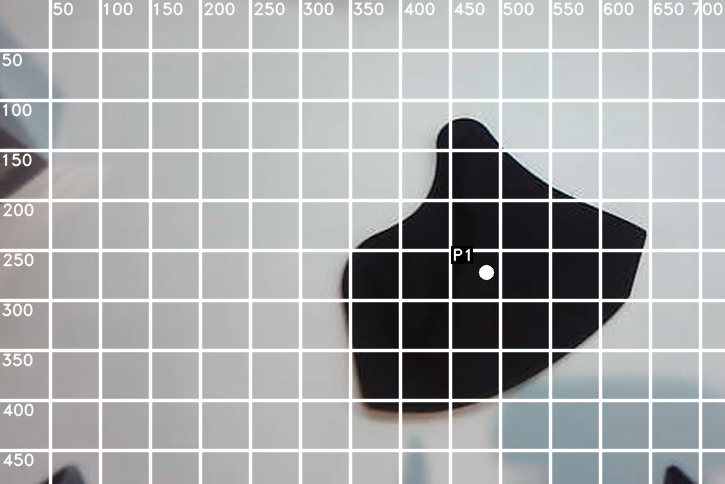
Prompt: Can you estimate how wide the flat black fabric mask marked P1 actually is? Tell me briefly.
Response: I'd put it at 91 mm.

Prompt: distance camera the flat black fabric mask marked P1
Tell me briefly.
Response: 302 mm, roughly.

